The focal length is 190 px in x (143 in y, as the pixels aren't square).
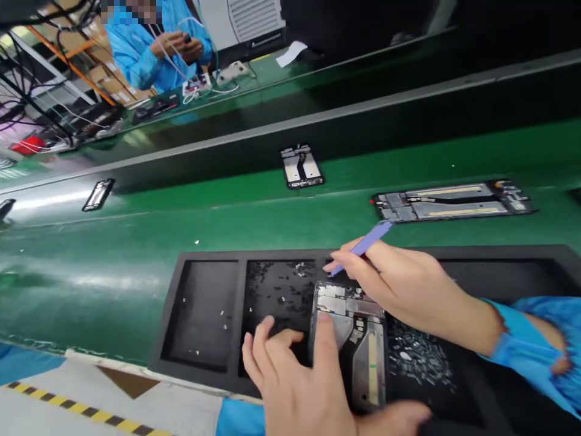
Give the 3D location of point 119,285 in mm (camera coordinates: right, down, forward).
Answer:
(-355, 188, 323)

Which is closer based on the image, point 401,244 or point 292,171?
point 401,244

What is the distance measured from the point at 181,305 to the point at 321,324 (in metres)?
0.226

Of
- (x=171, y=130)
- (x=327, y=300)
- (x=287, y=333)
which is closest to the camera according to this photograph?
(x=287, y=333)

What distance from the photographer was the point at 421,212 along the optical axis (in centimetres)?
35.4

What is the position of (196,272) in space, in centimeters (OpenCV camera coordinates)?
(-17.0, 13.1, 31.6)

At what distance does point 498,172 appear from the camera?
394 millimetres

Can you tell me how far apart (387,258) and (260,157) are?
629mm

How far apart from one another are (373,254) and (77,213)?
0.818 metres

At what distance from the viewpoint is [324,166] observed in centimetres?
44.5

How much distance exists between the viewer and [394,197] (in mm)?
373

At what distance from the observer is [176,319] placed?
274 millimetres

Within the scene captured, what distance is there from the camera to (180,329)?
265mm

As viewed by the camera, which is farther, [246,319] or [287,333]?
[246,319]

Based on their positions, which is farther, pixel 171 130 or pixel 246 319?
pixel 171 130

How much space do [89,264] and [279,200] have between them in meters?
0.499

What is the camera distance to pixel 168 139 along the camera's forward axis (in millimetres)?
1827

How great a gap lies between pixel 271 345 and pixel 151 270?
0.977 feet

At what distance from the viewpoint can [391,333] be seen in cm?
25.9

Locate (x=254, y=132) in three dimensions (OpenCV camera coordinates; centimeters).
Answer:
(-11.1, -33.2, 56.2)

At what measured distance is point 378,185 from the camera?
0.399 metres

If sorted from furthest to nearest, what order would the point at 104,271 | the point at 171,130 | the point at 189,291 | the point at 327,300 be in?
the point at 171,130
the point at 104,271
the point at 189,291
the point at 327,300

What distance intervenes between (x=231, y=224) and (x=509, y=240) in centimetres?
39.5
